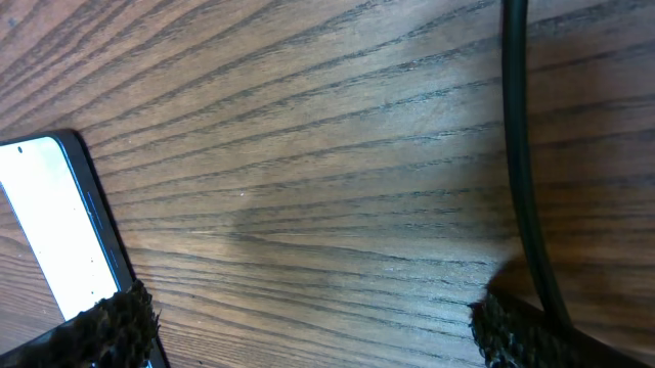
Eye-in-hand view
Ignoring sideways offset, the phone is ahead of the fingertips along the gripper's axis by 7.2 centimeters.
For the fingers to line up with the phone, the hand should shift 13.4 centimeters left.
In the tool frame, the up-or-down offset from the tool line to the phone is 0.4 centimeters up.
